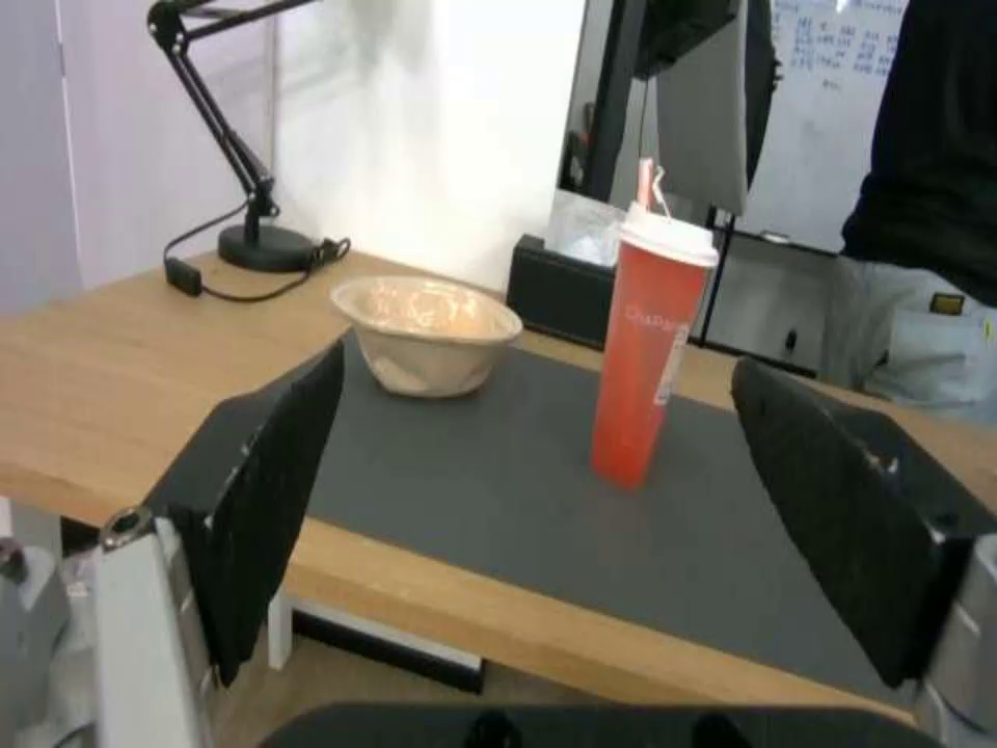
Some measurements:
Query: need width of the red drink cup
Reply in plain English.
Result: Something like 6.8 cm.
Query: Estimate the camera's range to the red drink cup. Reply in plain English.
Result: Somewhere near 44.1 cm.
